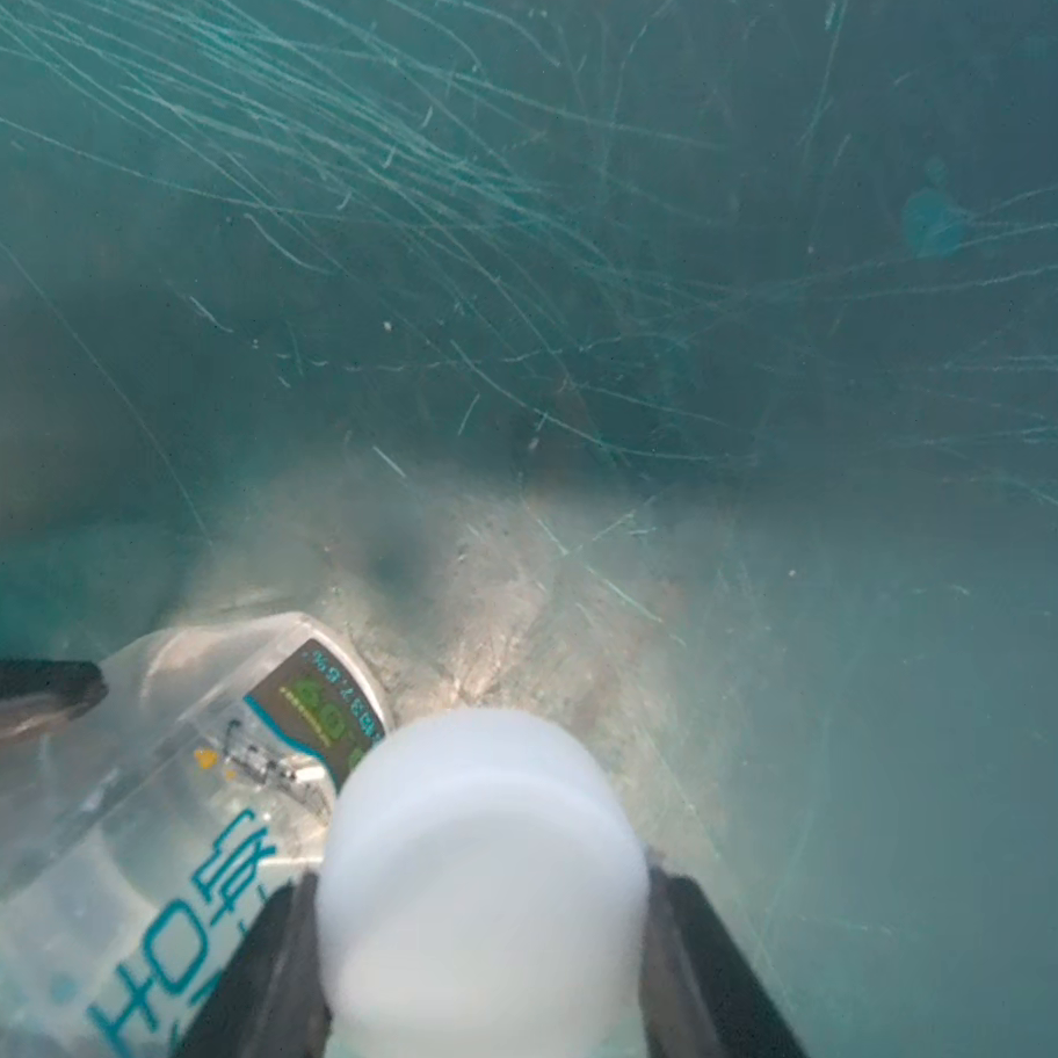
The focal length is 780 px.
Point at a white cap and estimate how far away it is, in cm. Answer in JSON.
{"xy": [480, 901], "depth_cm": 8.7}
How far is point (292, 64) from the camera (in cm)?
16.9
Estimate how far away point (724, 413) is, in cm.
16.9
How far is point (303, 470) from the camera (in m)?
0.18
